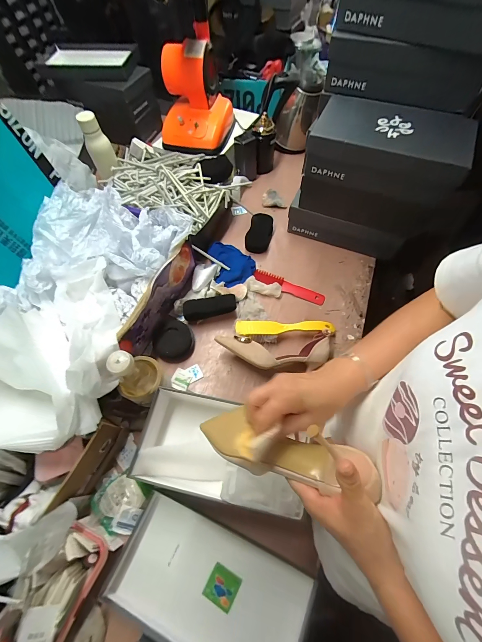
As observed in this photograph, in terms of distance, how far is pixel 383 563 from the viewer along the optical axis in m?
0.253

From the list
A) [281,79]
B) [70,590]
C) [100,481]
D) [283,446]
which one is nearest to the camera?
[283,446]

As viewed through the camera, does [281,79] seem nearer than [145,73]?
Yes

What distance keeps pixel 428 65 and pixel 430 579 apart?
2.475ft

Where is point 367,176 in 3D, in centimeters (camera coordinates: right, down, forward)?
(26.1, -29.8, 57.5)

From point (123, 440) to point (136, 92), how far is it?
39.77 inches

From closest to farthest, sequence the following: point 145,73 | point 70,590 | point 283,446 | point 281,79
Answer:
point 283,446 < point 70,590 < point 281,79 < point 145,73

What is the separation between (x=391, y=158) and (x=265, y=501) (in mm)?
653

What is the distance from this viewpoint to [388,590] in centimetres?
24.8

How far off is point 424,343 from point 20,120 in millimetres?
1274

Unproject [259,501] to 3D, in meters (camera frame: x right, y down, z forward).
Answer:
(0.030, 0.290, 0.447)

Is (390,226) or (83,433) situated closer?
(83,433)

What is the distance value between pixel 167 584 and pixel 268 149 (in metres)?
1.067

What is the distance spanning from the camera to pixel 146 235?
2.038 feet

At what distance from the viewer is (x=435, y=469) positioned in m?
0.205

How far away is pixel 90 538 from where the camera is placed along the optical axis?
17.72 inches

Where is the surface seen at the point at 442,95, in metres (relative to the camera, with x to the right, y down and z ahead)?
(0.402, -0.450, 0.556)

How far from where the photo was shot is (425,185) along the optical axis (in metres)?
0.549

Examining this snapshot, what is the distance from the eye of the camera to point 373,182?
1.891 ft

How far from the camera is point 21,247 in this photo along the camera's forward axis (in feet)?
1.913

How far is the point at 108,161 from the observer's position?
79.8 cm

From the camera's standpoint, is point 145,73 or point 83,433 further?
point 145,73

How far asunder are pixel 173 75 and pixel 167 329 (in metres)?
0.660
